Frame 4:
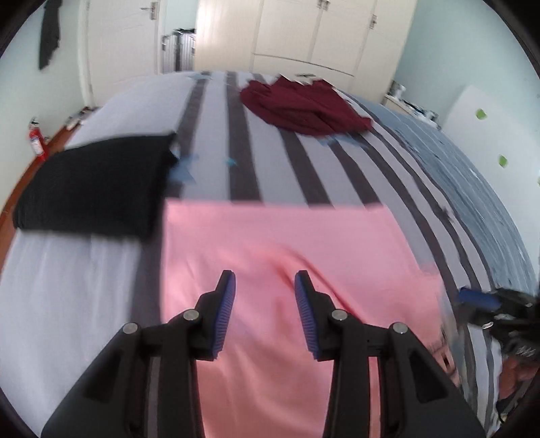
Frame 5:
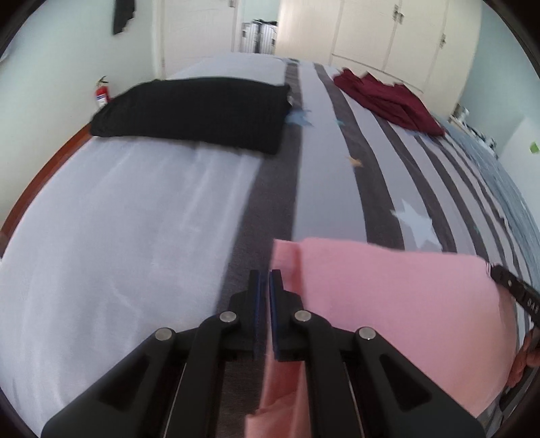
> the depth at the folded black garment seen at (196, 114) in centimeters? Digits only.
20.1
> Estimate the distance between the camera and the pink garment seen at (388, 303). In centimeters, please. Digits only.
11.2
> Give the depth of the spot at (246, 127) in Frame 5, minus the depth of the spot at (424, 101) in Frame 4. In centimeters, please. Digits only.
-87.6
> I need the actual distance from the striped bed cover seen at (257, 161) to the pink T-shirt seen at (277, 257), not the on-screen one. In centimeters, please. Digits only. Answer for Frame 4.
16.7
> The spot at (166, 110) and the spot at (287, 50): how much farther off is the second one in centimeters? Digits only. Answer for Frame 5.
83.9
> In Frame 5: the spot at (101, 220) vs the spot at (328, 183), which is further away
spot at (328, 183)
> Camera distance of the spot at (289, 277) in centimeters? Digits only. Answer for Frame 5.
12.2
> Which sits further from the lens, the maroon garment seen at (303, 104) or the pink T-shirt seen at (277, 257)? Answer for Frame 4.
maroon garment
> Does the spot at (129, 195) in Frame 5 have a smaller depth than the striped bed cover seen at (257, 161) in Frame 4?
yep
